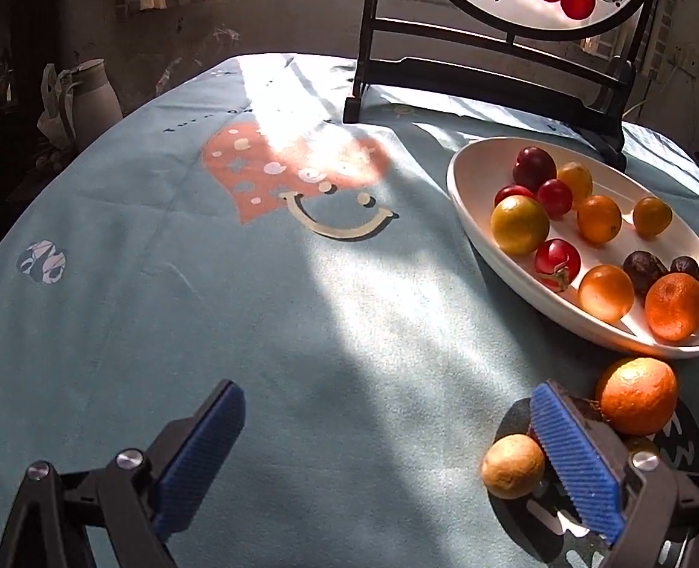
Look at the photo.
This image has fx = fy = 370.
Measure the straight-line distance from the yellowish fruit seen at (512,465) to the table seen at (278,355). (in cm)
11.5 cm
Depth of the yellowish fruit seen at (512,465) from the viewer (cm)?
12.4 cm
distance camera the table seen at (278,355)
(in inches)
6.8 in
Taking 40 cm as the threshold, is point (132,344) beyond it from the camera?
nope
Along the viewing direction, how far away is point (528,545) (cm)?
11.4 cm
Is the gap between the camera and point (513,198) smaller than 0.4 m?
yep
